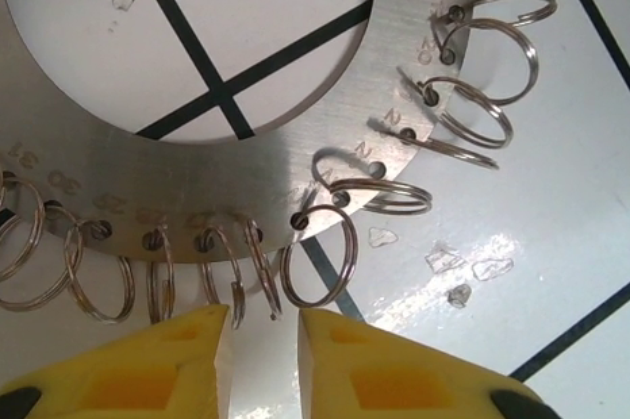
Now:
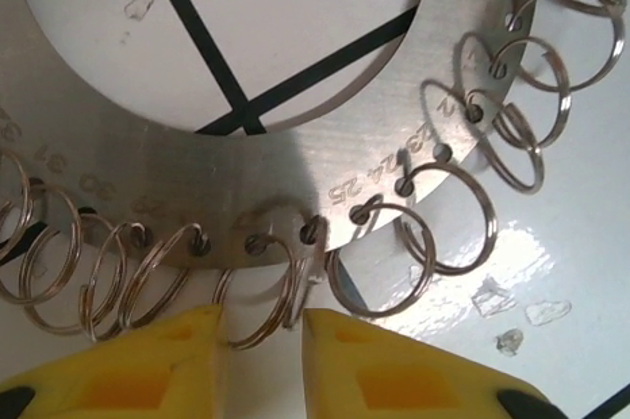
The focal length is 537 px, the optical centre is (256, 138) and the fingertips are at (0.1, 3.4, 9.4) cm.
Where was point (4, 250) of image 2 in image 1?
out of view
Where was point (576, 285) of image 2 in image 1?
[517, 246]
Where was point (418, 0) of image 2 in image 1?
out of view
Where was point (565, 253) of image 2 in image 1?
[506, 218]
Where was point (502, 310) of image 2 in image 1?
[452, 267]
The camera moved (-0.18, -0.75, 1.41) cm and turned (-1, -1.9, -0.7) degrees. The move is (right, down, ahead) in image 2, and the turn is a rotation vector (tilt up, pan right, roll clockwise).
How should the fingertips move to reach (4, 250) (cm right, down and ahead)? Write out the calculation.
In image 1: out of view, so can't triangulate
Depth by eye ~ 10.1 cm
Right of the camera = (x - centre x) * depth / focal length = (4 - 256) * 10.1 / 537 = -4.7 cm
Down from the camera = (y - centre y) * depth / focal length = (250 - 138) * 10.1 / 537 = 2.1 cm
Offset = (right, down, depth) - fingertips = (-4.7, 2.1, 10.1) - (0.1, 3.4, 9.4) = (-4.8, -1.3, 0.7) cm
Would closing now pinch that exact spot? maybe
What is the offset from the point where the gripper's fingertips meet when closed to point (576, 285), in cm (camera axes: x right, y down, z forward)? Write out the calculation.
In image 1: (517, 246)
Lens distortion: small
Corrected for the turn = (517, 246) rotated by (1, 1.9, 0.7) degrees = (537, 241)
Disparity in y = 241 - 285 = -44 px
Pixels from centre = 241 - 138 = 103 px
Depth = (focal length * move down - pixels from centre * move ahead) / disparity = (537 * (-0.75) - 103 * 1.41) / (-44) = (-402.75 - 145.23) / (-44) = -547.98 / (-44) = 12.5 cm
Right of the camera = (x - centre x) * depth / focal length = (576 - 256) * 12.5 / 537 = 7.4 cm
Down from the camera = (y - centre y) * depth / focal length = (285 - 138) * 12.5 / 537 = 3.4 cm
Offset = (right, down, depth) - fingertips = (7.4, 3.4, 12.5) - (0.1, 3.4, 9.4) = (7.3, 0.0, 3.1) cm
Would closing now pinch that exact spot? no
